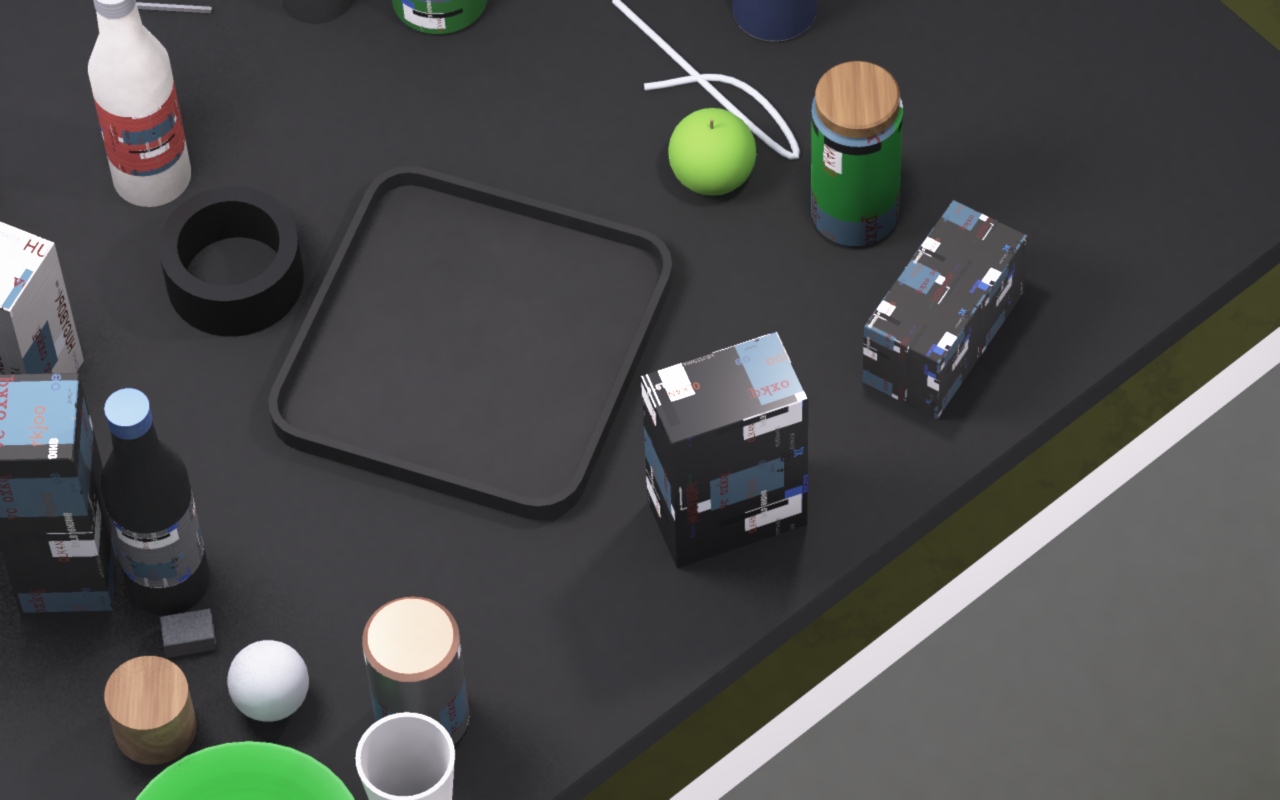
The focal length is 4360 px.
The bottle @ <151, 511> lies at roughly 2.99 m from the camera.
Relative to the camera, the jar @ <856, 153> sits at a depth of 3.15 m.
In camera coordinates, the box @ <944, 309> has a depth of 3.13 m.
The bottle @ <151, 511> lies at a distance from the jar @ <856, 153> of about 0.58 m.
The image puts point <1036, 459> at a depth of 3.93 m.
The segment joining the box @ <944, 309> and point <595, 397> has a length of 0.27 m.
